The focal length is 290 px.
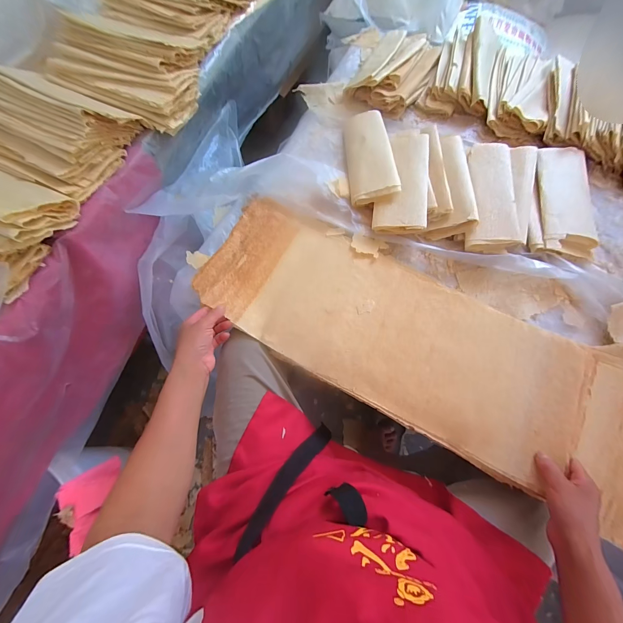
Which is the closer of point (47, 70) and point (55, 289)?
point (55, 289)

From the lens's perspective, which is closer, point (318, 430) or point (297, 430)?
point (297, 430)

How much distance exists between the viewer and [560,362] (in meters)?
0.518

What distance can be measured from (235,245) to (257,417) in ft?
1.153

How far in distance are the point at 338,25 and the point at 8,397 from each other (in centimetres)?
151.6

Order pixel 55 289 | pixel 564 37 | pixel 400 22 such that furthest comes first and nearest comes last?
pixel 564 37
pixel 400 22
pixel 55 289

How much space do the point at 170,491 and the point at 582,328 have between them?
2.460 feet

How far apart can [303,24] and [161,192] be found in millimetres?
907

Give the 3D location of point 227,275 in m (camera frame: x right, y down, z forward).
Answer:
(-0.171, -0.072, 0.590)

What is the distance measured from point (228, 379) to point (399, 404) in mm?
306

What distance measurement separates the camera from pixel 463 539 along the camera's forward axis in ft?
1.328

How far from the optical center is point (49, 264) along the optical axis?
1.564 feet

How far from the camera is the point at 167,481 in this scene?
1.166ft

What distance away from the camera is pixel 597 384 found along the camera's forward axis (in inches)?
19.73

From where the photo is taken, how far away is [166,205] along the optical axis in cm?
65.6

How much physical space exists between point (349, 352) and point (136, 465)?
1.167 ft

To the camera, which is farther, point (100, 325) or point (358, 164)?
point (358, 164)

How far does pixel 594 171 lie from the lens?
708 millimetres

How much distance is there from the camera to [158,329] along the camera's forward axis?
660mm

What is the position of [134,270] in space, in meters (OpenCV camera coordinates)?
(-0.380, -0.089, 0.627)

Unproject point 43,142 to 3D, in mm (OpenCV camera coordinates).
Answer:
(-457, -288, 496)

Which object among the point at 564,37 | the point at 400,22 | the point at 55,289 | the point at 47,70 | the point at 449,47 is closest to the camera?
the point at 55,289

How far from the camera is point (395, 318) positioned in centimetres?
56.2
